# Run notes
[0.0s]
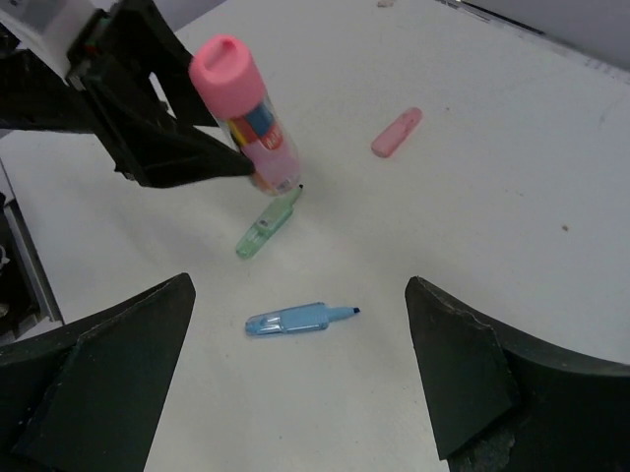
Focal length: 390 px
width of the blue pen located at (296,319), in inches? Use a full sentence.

To grasp the blue pen located at (296,319), the gripper must open about 1.0 inches.

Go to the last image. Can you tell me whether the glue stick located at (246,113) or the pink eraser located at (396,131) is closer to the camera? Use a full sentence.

Of the glue stick located at (246,113) and the pink eraser located at (396,131), the camera is closer to the glue stick.

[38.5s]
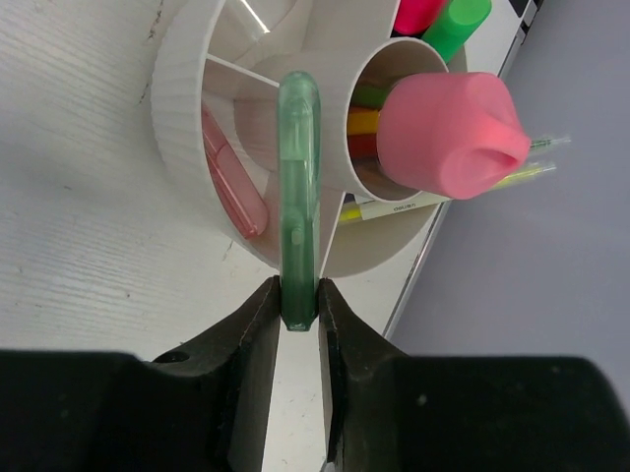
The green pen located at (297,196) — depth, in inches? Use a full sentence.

The scene depth at the green pen located at (297,196) is 4.5 inches.

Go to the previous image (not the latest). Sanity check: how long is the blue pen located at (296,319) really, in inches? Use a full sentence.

Measured end to end, the blue pen located at (296,319) is approximately 4.6 inches.

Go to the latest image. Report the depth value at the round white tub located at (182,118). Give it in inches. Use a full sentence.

The round white tub located at (182,118) sits 5.6 inches from the camera.

